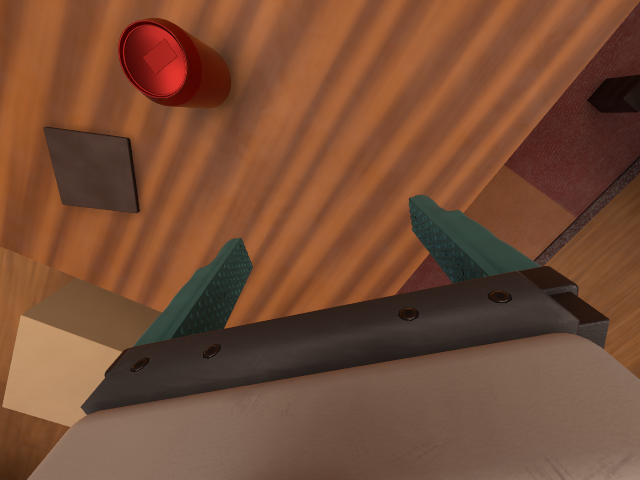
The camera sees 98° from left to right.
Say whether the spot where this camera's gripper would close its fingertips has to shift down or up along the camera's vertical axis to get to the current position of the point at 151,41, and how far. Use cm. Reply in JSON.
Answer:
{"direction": "up", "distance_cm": 15.1}

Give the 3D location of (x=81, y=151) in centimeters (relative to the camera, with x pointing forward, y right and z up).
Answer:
(35.3, -30.2, 11.2)

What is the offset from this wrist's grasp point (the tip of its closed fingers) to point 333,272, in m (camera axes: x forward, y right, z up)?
(0.255, 0.017, -0.055)

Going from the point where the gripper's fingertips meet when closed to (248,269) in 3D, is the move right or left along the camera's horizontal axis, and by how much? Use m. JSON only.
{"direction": "left", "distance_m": 0.052}

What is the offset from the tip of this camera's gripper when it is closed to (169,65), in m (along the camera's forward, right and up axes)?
(0.039, -0.125, 0.137)

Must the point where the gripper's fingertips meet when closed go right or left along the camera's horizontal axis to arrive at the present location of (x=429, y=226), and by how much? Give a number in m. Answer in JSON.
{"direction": "right", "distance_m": 0.052}

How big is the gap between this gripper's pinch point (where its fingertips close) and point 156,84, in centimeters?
19.1

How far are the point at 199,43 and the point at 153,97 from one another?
66mm

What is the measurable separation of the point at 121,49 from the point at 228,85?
111mm

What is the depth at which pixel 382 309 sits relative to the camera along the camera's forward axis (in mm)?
70

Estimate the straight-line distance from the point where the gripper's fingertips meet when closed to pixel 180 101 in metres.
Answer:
0.181

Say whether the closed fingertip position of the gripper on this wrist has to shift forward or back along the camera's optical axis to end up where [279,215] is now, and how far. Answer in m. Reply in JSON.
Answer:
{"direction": "forward", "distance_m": 0.215}

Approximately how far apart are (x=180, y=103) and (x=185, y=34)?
0.171 ft

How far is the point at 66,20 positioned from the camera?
1.002ft

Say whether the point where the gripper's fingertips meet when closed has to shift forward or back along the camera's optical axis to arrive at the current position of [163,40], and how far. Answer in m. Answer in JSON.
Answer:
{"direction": "forward", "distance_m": 0.031}

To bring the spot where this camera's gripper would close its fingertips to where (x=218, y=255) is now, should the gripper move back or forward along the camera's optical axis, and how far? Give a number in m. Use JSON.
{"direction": "back", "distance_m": 0.019}

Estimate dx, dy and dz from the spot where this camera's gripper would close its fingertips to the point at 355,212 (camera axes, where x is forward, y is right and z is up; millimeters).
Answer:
(215, 47, 36)

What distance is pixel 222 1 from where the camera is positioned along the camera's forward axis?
11.85 inches

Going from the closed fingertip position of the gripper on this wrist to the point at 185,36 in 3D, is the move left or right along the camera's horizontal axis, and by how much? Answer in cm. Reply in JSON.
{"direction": "left", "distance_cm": 11.2}

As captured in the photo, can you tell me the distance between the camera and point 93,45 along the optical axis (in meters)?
0.315
